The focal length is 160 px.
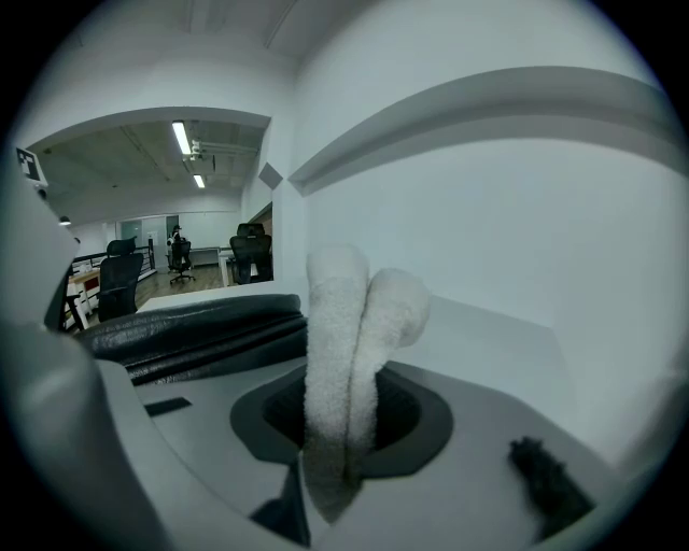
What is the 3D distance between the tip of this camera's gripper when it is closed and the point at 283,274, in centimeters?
144.4

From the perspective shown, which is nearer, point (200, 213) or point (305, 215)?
point (305, 215)

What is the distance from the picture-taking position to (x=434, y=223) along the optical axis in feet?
1.860

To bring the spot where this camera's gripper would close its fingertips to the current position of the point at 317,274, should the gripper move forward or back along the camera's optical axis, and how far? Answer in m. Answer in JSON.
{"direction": "back", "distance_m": 0.022}

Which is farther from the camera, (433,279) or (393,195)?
(393,195)

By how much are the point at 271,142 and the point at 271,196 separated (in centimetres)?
78.7

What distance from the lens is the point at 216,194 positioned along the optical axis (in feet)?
13.731

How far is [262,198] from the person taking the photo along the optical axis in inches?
87.89

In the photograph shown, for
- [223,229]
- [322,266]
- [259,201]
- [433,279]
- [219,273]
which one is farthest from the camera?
[223,229]

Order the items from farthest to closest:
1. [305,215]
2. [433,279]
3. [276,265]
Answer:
1. [276,265]
2. [305,215]
3. [433,279]

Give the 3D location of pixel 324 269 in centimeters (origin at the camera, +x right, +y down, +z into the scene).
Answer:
(-1.2, -0.4, 8.4)

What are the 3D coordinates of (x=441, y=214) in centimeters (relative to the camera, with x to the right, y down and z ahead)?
(35.5, -23.3, 53.7)

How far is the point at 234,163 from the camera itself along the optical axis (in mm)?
3133

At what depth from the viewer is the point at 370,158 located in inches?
29.09

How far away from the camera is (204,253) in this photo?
14.848 ft

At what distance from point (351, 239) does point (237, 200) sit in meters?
5.765

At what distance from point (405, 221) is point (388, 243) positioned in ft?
0.446

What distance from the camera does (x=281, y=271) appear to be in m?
1.463

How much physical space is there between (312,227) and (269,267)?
122.9 cm

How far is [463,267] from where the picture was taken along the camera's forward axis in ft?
1.667

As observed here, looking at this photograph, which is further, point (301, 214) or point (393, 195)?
point (301, 214)

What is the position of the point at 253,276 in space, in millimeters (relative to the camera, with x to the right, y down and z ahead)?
(-1238, -12, 1981)

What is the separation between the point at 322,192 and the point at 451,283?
1.047 metres

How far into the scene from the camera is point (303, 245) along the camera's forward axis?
1.457 meters

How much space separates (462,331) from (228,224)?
6.404 meters

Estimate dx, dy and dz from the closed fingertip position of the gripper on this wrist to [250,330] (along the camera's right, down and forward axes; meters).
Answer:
(-0.067, -0.011, 0.005)

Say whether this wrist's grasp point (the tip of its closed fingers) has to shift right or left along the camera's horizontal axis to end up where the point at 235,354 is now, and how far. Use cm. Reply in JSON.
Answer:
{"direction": "left", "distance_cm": 7.5}
